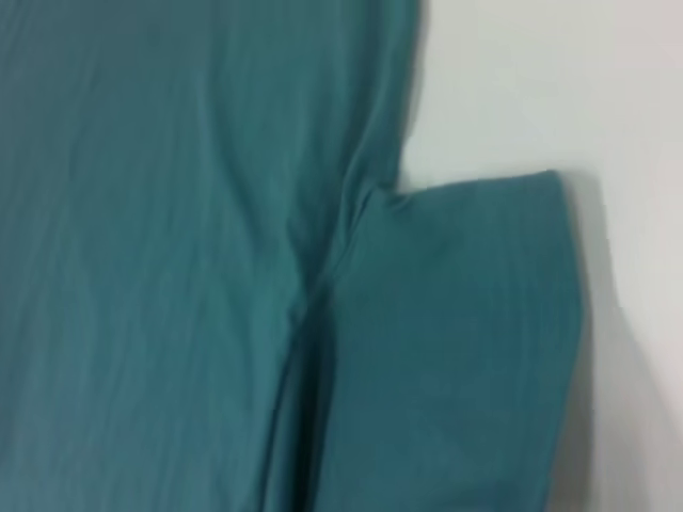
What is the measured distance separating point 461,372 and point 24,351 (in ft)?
0.936

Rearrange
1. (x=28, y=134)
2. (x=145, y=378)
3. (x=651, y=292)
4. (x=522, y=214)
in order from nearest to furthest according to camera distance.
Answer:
1. (x=651, y=292)
2. (x=522, y=214)
3. (x=145, y=378)
4. (x=28, y=134)

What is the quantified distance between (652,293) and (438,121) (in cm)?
11.2

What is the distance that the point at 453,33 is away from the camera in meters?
0.280

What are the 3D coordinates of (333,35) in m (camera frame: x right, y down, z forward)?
(-0.007, -0.109, 0.318)

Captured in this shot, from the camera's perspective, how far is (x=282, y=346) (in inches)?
10.85

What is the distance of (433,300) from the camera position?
249 millimetres

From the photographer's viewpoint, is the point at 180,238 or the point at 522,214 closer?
the point at 522,214

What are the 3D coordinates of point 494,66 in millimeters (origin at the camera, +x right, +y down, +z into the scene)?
(59, -78, 264)

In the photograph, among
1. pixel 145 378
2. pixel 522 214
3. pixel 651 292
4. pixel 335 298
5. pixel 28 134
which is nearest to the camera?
pixel 651 292

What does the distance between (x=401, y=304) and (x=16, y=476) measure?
254 millimetres

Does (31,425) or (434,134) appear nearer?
(434,134)

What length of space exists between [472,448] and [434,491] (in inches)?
0.80

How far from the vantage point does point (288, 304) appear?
0.914 ft

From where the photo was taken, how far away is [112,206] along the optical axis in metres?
0.384

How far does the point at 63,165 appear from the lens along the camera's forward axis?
42.9 centimetres

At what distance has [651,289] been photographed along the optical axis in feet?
0.678

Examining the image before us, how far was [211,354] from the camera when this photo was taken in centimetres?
30.3

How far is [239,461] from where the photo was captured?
0.902 feet

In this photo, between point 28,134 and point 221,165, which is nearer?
point 221,165

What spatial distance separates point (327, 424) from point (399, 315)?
53 mm

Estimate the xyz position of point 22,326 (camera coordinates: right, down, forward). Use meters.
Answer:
(-0.200, 0.042, 0.402)

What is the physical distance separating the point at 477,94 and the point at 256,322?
136 millimetres
